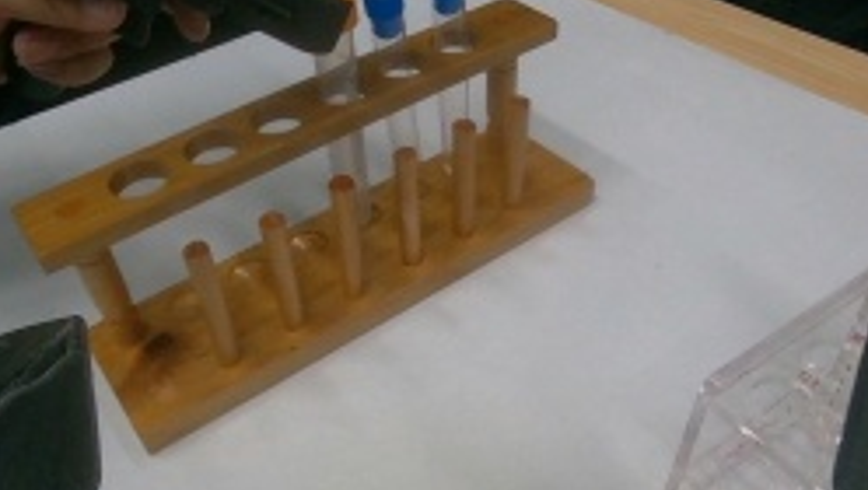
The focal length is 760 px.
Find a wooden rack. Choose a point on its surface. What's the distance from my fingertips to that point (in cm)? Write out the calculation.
Where the fingertips would meet: at (447, 347), depth ≈ 11.2 cm
Wooden rack: at (194, 348), depth ≈ 31.5 cm
Forward = object depth - fingertip depth = 31.5 - 11.2 = 20.3 cm
Right of the fingertips ≈ -8.9 cm
Down from the fingertips ≈ 1.2 cm
Distance = √(forward² + right² + down²) = √(20.3² + (-8.9)² + 1.2²) = 22.2 cm
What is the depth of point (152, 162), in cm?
28.6
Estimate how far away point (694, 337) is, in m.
0.316
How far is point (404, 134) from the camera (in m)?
0.343
